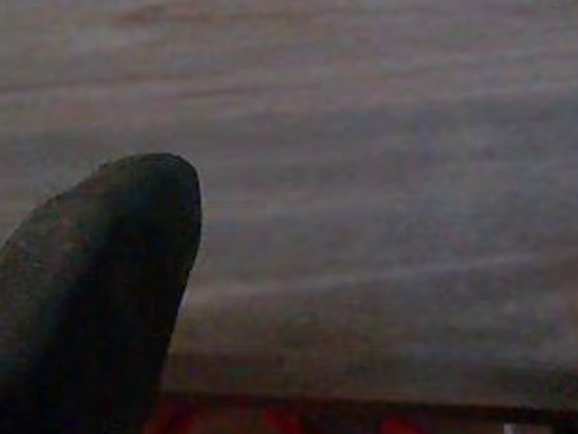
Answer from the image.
How far from the camera would you say point <358, 86> is?
A) 7.5 inches
B) 12.0 inches
=> A)
Which has the lower depth value, point <477, 193> or point <100, 104>?
A) point <477, 193>
B) point <100, 104>
=> A)
what is distance of point <432, 297> to the camera
A) 3.0 inches
B) 1.6 inches
C) 0.9 inches
D) 5.5 inches
=> D)
Let me know the depth of point <186, 4>.
A) 9.4 inches
B) 16.2 inches
=> A)
What is the depth value of point <56, 323>?
A) 2.7 inches
B) 1.7 inches
C) 4.3 inches
D) 1.1 inches
=> A)
